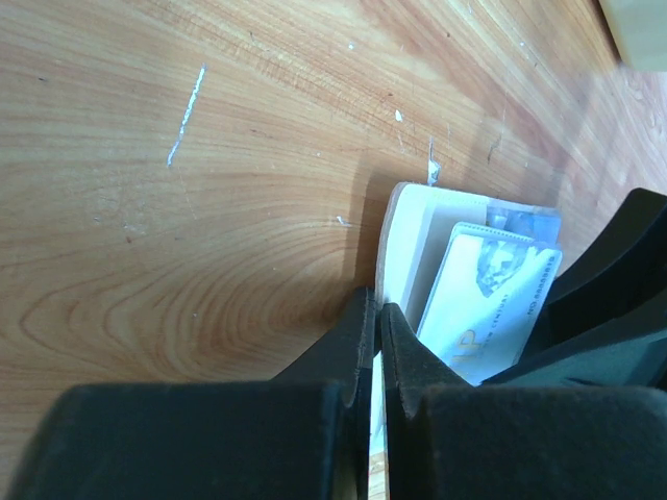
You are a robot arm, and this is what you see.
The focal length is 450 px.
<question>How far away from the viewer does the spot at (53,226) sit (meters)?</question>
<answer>around 0.088 meters</answer>
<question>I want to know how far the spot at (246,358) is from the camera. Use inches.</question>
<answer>around 4.9 inches</answer>
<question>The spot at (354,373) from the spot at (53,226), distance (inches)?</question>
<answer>around 2.4 inches</answer>
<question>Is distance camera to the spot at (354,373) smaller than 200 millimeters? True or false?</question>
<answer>true</answer>
